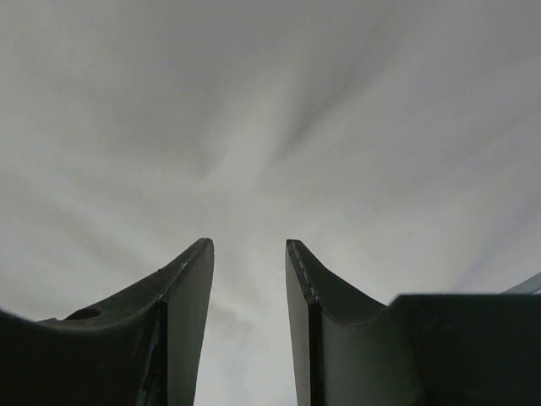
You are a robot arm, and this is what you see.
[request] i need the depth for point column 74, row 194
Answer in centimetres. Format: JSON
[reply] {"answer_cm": 16}
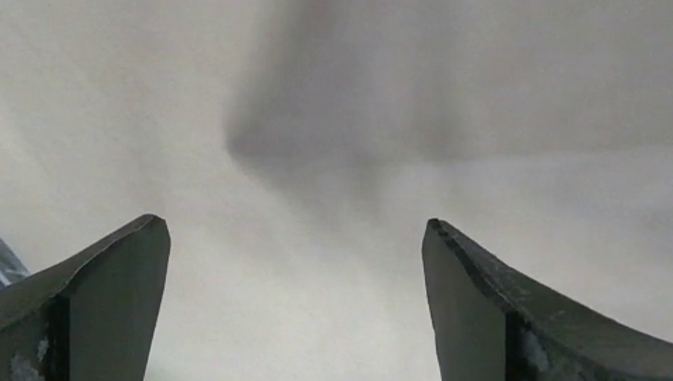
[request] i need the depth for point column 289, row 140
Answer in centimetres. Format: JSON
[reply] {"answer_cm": 17}
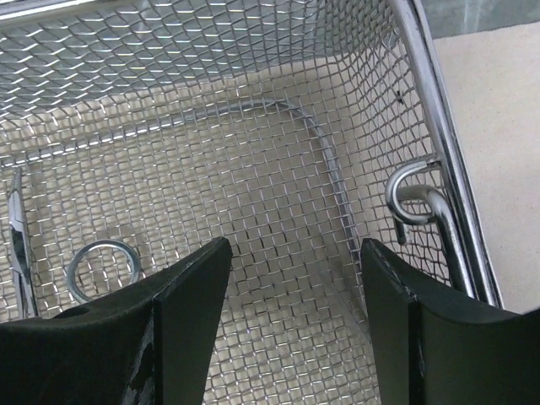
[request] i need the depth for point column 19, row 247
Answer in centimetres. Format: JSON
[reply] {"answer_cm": 16}
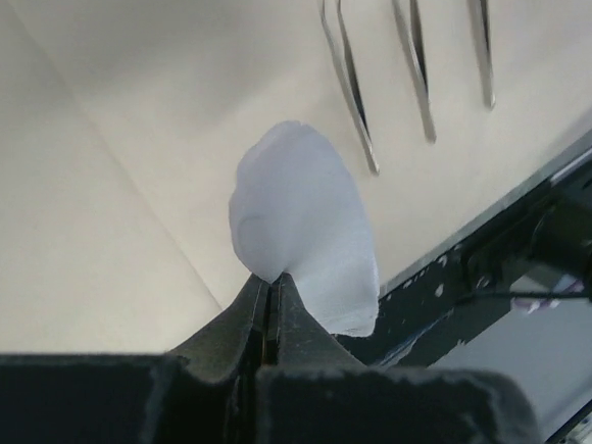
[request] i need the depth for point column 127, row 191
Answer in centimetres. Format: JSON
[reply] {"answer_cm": 24}
